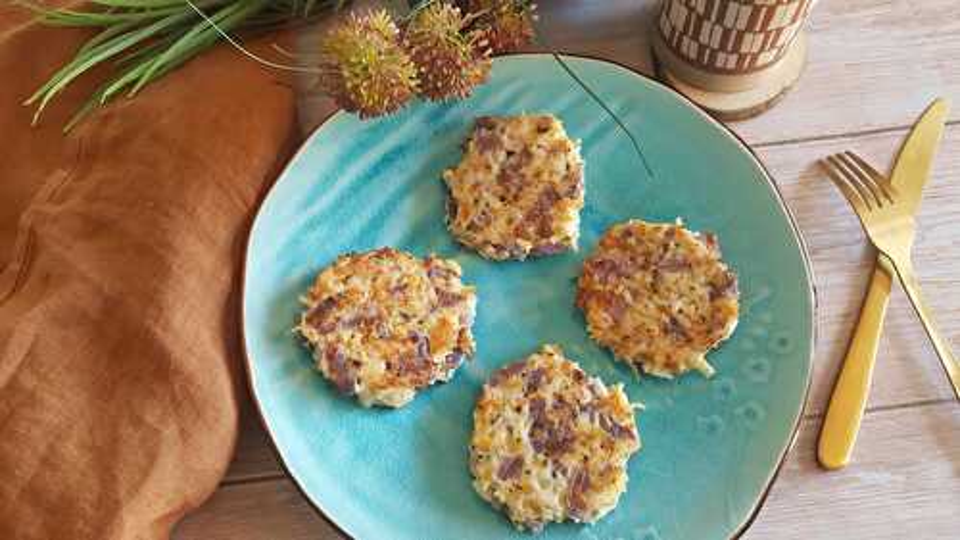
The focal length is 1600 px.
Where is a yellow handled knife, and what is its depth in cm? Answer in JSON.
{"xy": [878, 298], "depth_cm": 86.2}
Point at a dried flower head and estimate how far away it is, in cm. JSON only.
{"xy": [367, 66], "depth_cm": 79.6}
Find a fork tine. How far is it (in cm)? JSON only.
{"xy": [845, 187], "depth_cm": 88.6}
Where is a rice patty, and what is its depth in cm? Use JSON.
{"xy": [552, 442], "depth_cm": 79.8}
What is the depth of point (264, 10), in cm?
91.2
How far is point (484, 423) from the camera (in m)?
0.805
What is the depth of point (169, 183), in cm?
84.0
